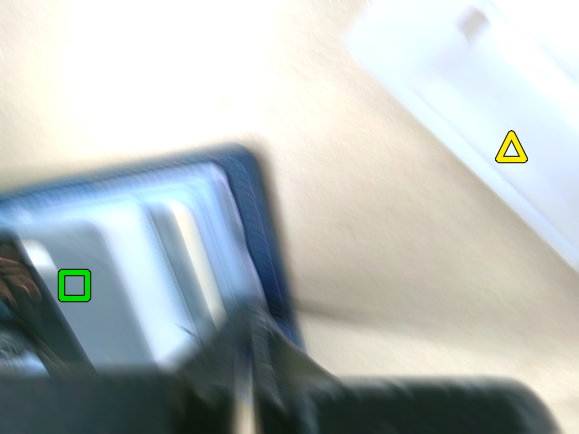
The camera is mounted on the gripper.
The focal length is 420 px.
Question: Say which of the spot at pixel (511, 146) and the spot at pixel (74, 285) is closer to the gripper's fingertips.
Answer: It's the spot at pixel (74, 285).

